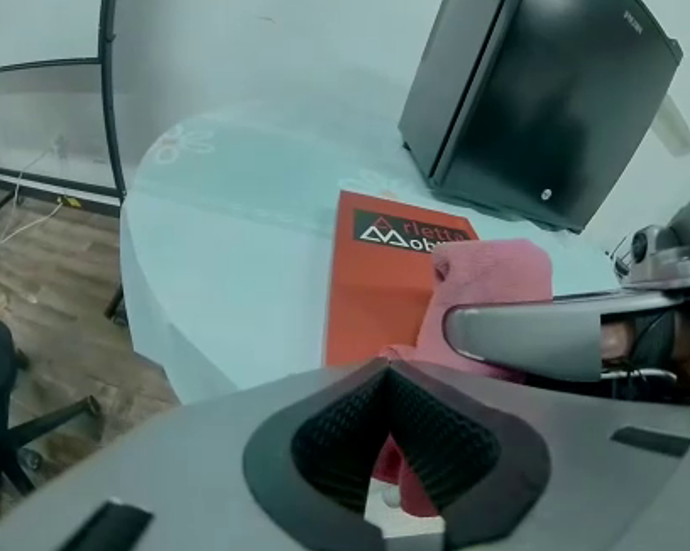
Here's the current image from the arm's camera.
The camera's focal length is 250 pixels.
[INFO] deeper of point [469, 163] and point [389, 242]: point [469, 163]
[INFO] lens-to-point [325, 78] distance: 0.725 m
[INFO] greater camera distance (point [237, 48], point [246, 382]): point [237, 48]
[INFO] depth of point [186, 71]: 0.690 m
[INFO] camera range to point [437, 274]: 0.135 m
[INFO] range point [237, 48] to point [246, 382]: 1.004 m
